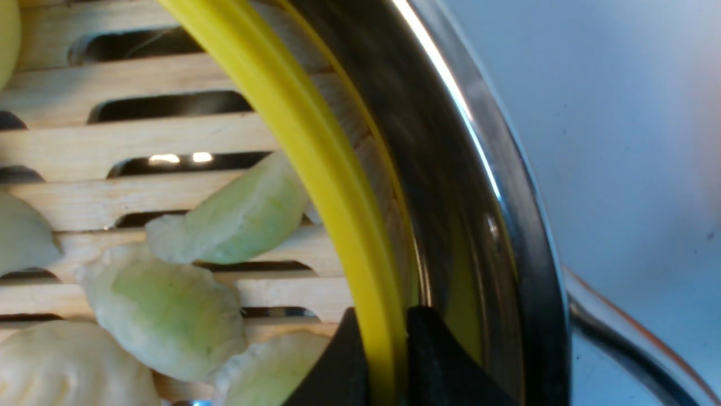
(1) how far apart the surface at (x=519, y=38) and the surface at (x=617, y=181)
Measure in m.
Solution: 0.051
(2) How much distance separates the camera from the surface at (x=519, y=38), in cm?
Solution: 14.8
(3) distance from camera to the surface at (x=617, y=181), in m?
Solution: 0.151
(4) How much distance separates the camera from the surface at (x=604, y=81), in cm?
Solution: 14.7
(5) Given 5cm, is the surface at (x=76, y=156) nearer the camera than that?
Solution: No
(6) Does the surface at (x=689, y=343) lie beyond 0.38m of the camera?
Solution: No
